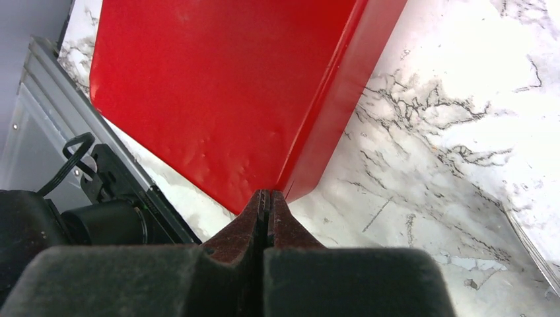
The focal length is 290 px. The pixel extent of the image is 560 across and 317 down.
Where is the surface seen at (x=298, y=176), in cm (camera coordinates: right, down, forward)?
(0.9, 0.9, 15.8)

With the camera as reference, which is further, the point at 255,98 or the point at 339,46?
the point at 255,98

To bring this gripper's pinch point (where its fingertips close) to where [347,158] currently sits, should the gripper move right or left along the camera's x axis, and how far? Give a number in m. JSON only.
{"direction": "right", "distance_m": 0.050}

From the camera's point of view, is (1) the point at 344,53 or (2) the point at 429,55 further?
(2) the point at 429,55

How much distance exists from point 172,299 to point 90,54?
0.381m

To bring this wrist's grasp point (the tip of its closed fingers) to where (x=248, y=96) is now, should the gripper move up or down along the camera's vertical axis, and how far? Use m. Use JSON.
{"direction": "up", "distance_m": 0.052}

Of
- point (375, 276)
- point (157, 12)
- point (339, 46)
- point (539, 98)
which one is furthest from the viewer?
point (157, 12)

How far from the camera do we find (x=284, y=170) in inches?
5.76

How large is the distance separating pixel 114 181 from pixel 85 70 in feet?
0.442

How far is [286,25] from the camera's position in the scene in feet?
0.440

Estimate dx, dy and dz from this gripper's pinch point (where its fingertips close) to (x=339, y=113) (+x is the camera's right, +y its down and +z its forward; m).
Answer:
(0.039, -0.046, 0.017)

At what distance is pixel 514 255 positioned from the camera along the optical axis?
0.518 feet

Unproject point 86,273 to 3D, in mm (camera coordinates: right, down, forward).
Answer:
(-22, 13, 32)

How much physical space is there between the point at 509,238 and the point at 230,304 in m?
0.172

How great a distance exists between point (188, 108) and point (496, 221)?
18.8 centimetres

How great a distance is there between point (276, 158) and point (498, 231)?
132mm

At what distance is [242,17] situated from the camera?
0.144 meters

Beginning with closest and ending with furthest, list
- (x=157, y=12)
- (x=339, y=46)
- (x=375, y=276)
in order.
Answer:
(x=375, y=276)
(x=339, y=46)
(x=157, y=12)

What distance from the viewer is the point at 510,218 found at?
157mm

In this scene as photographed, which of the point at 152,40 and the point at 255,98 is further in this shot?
the point at 152,40

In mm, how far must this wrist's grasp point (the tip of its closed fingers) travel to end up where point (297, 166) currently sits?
21

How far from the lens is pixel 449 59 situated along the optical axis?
16.3cm

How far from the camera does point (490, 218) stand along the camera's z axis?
0.529ft

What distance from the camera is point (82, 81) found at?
1.098 ft

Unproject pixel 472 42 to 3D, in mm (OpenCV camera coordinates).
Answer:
(106, -65, 157)

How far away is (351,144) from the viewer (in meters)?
0.194

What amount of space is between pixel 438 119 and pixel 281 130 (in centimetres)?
9.7
